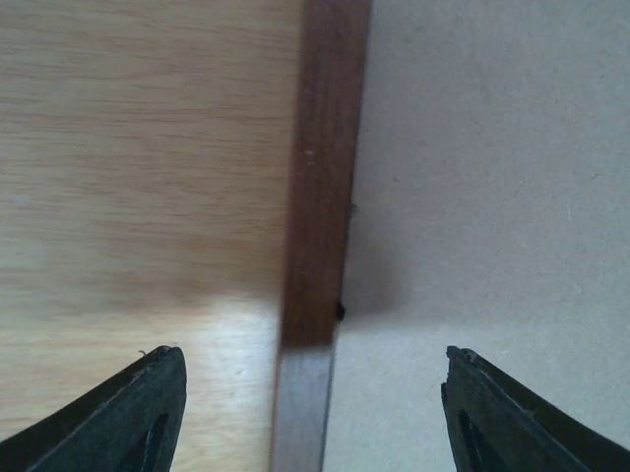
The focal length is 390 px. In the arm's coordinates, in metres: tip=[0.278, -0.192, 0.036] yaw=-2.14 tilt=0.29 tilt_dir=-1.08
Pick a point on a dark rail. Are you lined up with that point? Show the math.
Dark rail: pixel (323, 187)
Spot straight below the gripper: (305, 335)
Error right in the picture ≈ 0.004 m
Error up in the picture ≈ 0.043 m
Picture right, in the arm's axes = (cos(yaw), sin(yaw)) = (cos(-2.14), sin(-2.14)) = (-0.539, -0.842)
Picture up, in the arm's axes = (-sin(yaw), cos(yaw)) = (0.842, -0.539)
Move = error right × picture right + error up × picture up = 0.004 × (-0.539, -0.842) + 0.043 × (0.842, -0.539) = (0.034, -0.027) m
Target = tip + move = (0.278, -0.192) + (0.034, -0.027) = (0.312, -0.219) m
Distance to move = √(0.034² + (-0.027)²) = 0.043 m
Lined up (within 0.02 m)? 0.043 ≥ 0.02, so no
